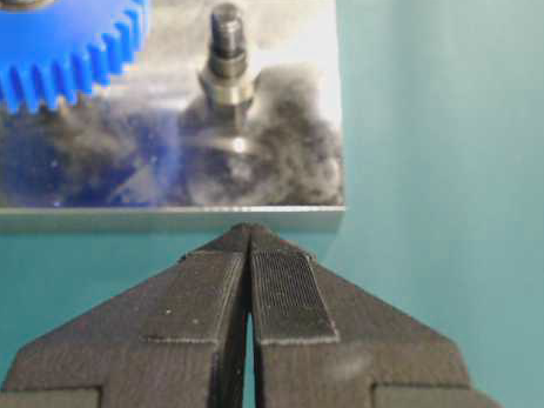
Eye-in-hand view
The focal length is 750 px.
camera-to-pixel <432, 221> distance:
12.3 in
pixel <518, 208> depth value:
12.4 in
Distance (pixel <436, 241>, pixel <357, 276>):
1.4 in
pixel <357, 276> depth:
11.9 in
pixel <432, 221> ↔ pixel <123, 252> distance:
5.1 in
